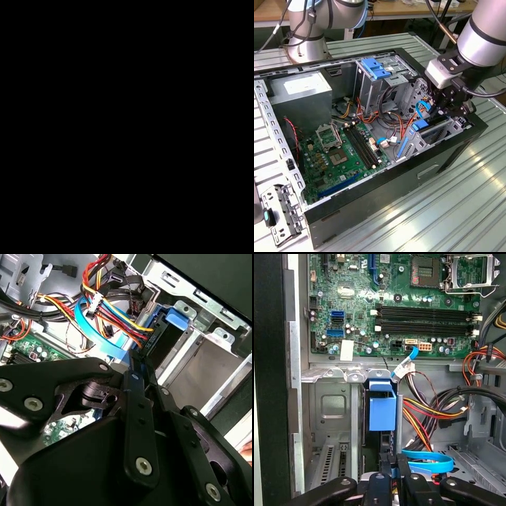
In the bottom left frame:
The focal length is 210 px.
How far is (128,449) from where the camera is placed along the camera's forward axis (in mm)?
68

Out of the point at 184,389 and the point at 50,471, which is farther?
the point at 184,389

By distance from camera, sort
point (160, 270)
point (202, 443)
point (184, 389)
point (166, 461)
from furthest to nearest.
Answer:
point (184, 389)
point (160, 270)
point (202, 443)
point (166, 461)

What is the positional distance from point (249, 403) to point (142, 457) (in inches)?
4.88

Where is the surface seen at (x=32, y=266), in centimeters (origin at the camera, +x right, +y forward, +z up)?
(-10.6, 23.3, 13.0)

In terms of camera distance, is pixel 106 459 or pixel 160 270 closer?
pixel 106 459

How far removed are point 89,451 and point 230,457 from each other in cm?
6.6

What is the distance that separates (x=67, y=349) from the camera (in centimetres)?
31.9

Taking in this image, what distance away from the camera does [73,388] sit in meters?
0.097

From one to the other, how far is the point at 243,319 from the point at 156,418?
0.304 feet

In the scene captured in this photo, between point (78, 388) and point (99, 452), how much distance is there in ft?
0.143

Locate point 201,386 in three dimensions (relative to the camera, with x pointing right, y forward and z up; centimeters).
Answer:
(8.6, 23.7, -0.7)

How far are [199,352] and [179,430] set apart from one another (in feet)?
0.739

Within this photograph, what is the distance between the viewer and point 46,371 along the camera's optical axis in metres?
0.088

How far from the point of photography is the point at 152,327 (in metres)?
0.159

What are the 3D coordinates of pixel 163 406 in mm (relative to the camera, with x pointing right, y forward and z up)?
(20, 112, -14)

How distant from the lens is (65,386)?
9.0 centimetres

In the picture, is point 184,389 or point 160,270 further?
point 184,389

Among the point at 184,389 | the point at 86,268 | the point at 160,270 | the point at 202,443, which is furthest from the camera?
the point at 184,389

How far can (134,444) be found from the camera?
0.071m

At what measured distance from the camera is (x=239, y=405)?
0.157 meters

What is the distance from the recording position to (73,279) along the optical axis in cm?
28.8

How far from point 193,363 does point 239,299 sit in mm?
168
